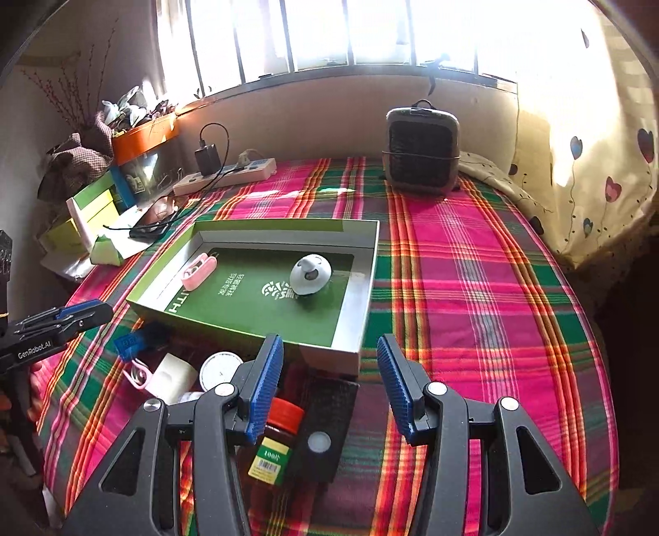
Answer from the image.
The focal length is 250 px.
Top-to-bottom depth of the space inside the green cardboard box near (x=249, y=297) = 0.03 meters
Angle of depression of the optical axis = 41°
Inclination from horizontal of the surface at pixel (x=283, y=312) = 1°
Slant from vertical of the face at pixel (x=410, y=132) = 5°
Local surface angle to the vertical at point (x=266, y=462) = 63°
